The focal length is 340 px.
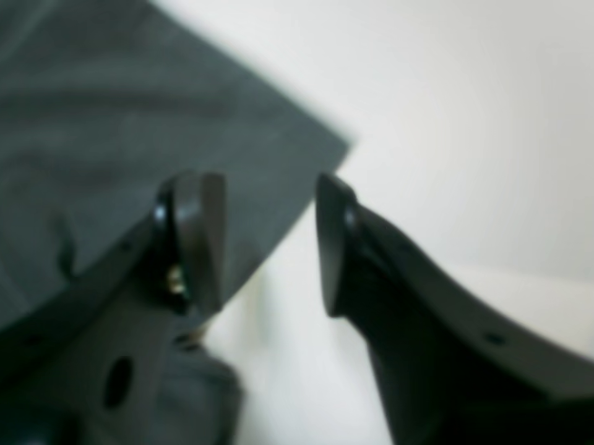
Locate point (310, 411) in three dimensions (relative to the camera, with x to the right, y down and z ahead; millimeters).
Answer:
(7, 104, 186)

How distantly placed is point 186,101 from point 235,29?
0.045m

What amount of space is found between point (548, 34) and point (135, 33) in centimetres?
22.6

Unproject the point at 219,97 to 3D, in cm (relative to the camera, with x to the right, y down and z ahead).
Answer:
(-4.2, -6.7, 18.0)

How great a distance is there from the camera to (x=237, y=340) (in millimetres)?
172

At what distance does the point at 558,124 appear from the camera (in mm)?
202

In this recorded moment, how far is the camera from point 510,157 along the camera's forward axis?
19.5cm

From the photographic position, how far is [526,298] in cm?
20.5

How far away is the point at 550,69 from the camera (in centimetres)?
19.8

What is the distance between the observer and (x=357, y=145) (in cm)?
17.2

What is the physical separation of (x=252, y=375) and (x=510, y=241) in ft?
0.526

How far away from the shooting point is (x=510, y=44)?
0.191 meters

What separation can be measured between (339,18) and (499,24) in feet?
0.294

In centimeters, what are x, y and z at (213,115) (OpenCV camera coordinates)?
(-4.5, -5.7, 17.8)

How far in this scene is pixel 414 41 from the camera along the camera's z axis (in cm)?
17.6

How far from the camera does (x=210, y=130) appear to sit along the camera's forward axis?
176 mm

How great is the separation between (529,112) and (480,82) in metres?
0.035

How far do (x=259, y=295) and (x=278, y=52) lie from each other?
12.2 centimetres
